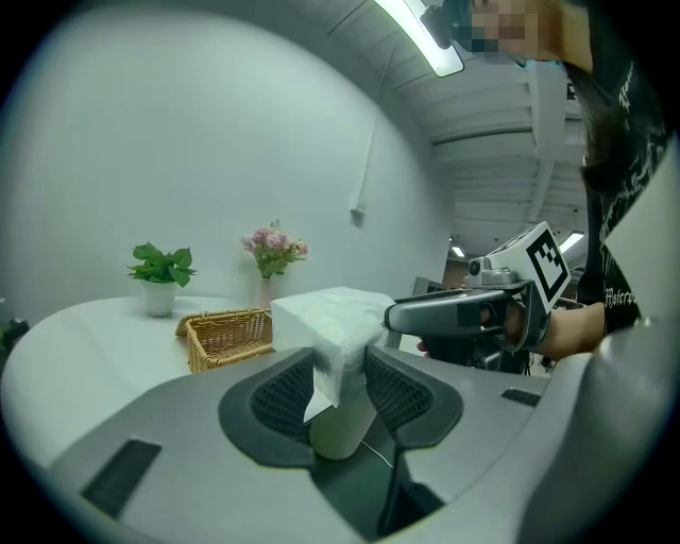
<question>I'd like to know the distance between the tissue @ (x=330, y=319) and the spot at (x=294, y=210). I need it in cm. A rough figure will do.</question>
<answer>~68cm</answer>
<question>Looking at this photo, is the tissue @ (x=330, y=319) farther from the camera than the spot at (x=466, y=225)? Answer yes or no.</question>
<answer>no</answer>
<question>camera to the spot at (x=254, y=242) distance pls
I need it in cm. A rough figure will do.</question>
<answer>~47cm</answer>
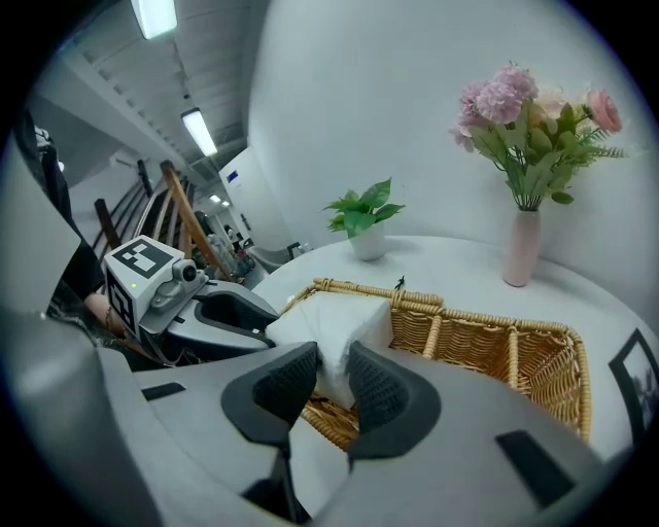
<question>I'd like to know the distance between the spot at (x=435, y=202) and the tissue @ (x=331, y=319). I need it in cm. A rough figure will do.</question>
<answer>~43cm</answer>
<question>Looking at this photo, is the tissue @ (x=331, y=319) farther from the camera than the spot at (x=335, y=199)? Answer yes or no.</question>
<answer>no</answer>
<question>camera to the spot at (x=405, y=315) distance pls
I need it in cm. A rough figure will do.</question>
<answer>~15cm</answer>
